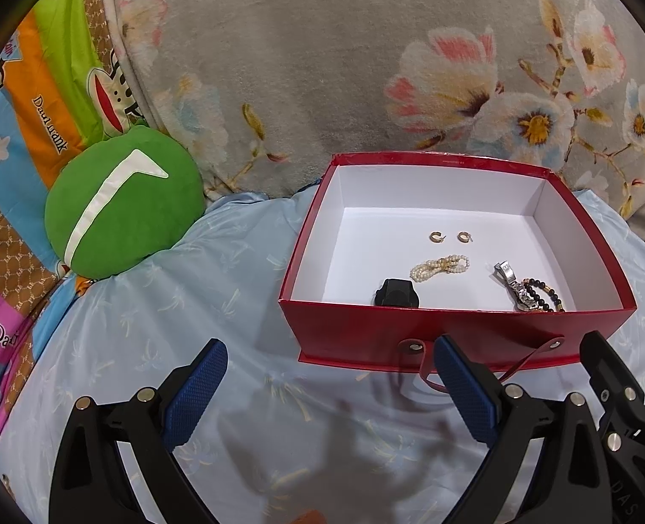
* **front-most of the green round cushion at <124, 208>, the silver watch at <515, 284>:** The silver watch
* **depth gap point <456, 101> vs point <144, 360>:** 64 mm
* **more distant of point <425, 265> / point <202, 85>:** Point <202, 85>
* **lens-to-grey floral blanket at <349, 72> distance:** 299 mm
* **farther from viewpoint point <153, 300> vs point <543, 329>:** Point <153, 300>
